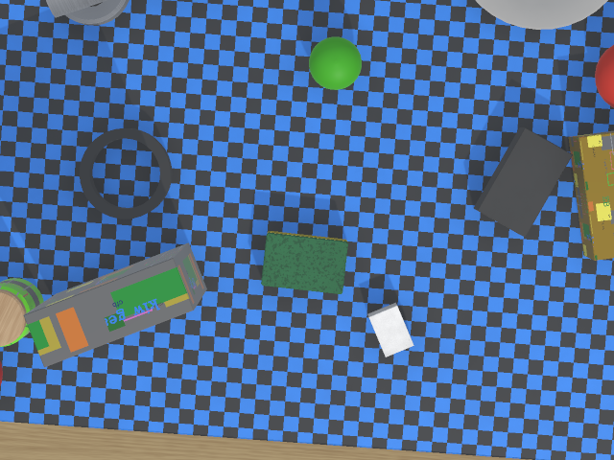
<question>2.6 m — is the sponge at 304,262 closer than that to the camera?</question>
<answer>Yes</answer>
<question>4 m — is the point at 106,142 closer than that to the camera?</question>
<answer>Yes</answer>
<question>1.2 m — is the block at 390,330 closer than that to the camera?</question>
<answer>No</answer>
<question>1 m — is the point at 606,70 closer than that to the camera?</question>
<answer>No</answer>
